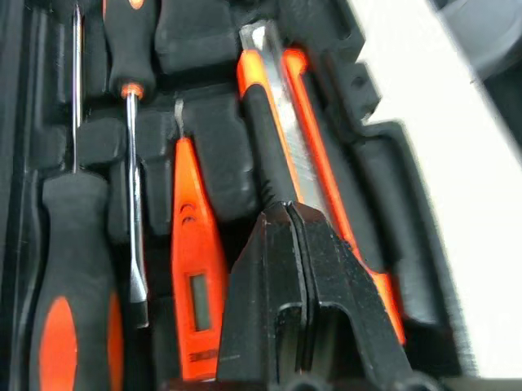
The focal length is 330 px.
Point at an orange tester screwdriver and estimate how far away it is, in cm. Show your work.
Location: (198, 257)
Endpoints: (173, 240), (219, 240)
Size in the image = 219 - 173 = 46 px
Physical size ≈ 1.5 cm
Distance = focal length * physical size / size in the image = 330 * 1.5 / 46 = 10.8 cm
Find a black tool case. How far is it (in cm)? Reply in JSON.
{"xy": [196, 53], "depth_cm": 13.5}
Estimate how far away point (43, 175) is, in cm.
11.8
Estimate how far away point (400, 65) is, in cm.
15.3
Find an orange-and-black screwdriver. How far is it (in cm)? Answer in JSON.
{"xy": [77, 344], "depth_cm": 9.3}
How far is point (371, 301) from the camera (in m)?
0.06
